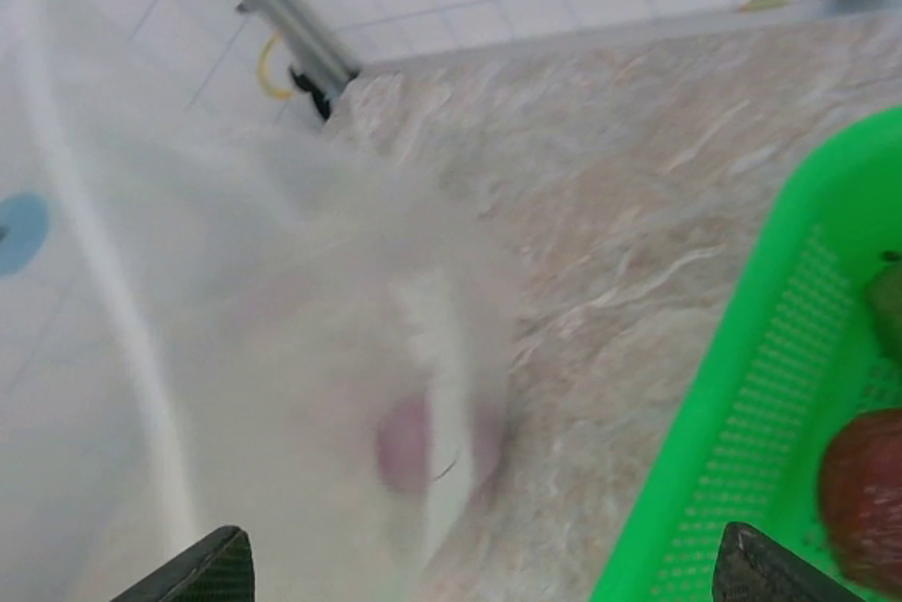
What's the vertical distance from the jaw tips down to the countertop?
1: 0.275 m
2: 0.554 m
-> 1
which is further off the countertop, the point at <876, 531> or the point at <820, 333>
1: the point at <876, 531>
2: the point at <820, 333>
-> 1
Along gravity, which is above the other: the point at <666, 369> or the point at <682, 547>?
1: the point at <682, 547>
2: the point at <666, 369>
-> 1
